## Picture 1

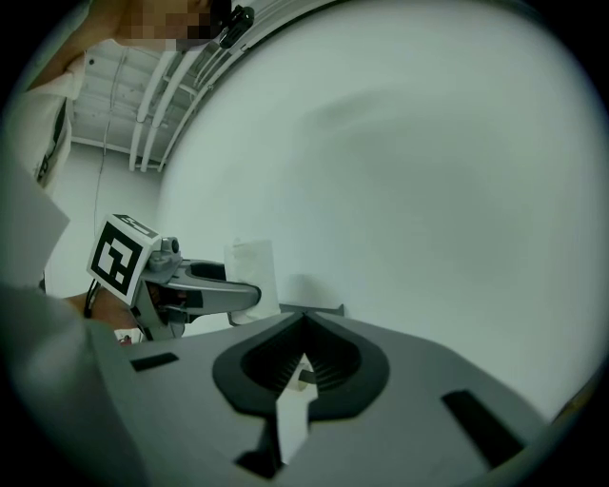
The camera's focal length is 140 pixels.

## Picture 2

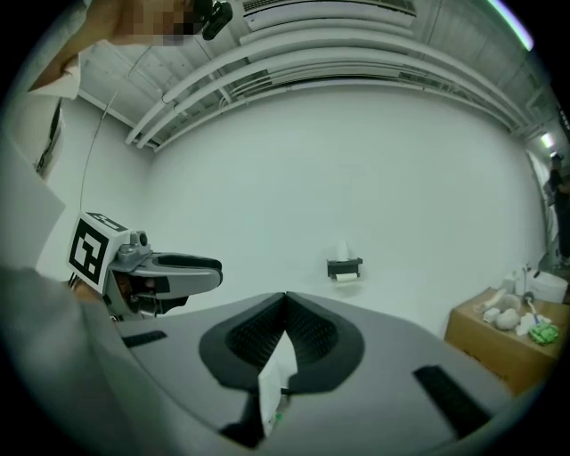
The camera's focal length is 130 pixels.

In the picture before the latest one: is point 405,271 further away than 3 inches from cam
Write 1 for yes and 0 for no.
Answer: 1
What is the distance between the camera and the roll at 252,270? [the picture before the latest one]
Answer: approximately 6.1 inches
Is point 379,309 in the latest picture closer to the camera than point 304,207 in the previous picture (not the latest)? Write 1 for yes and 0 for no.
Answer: 0
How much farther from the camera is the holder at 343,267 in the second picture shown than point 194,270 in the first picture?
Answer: 17.5 inches
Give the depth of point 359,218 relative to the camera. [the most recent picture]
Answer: approximately 26.5 inches
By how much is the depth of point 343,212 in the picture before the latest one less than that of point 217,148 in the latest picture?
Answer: 30.9 inches
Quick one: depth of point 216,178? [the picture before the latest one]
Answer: approximately 16.1 inches
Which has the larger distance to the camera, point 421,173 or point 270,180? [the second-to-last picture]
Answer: point 270,180
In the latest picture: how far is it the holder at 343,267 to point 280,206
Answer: approximately 18.8 inches
